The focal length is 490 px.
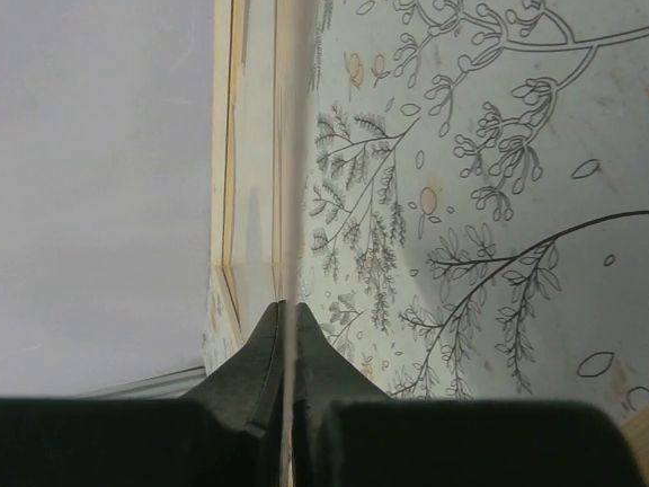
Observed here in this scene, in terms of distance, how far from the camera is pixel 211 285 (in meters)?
0.653

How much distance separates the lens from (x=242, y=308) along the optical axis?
0.465 m

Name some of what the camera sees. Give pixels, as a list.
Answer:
- thin clear sheet (294, 148)

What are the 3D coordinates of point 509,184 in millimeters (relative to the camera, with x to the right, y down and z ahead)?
(47, -15, 127)

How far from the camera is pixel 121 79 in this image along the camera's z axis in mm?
373

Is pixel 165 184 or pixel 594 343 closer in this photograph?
pixel 594 343

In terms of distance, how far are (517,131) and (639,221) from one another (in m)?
0.037

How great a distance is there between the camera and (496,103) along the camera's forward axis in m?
0.128

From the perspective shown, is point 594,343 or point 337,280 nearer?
point 594,343

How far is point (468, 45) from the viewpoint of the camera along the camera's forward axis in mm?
135

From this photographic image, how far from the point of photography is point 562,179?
0.369ft

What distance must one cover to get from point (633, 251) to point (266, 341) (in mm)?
77

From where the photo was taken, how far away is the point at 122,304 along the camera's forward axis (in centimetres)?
63.7

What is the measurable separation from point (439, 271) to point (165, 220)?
427mm

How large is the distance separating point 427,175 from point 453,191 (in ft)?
0.045

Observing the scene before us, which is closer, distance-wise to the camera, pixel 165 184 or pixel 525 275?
pixel 525 275

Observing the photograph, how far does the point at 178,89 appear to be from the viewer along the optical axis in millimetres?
398

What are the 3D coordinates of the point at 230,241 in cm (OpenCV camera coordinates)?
(-9.2, -0.2, 46.7)
